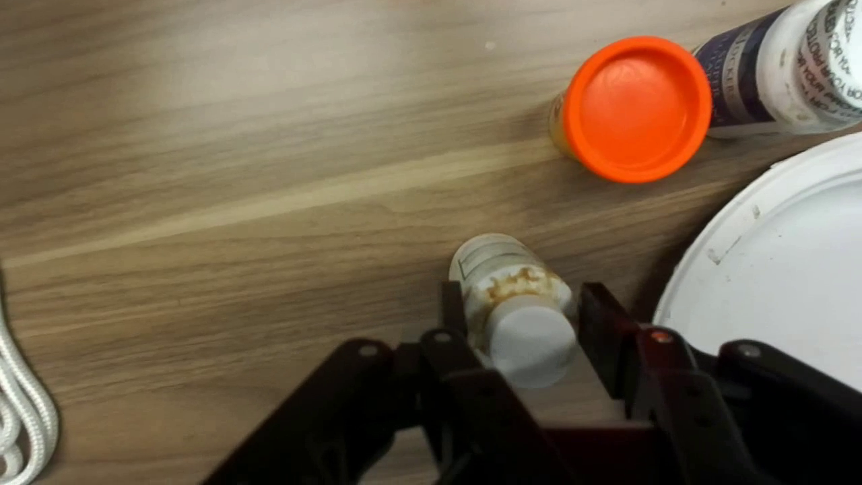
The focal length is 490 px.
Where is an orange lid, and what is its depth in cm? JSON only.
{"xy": [638, 96], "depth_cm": 17.3}
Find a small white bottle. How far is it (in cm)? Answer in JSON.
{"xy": [519, 304], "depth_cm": 15.1}
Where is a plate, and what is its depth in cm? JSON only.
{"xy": [764, 285], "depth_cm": 24.1}
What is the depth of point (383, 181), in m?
0.232
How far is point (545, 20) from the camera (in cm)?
22.0
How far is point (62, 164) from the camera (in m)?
0.229
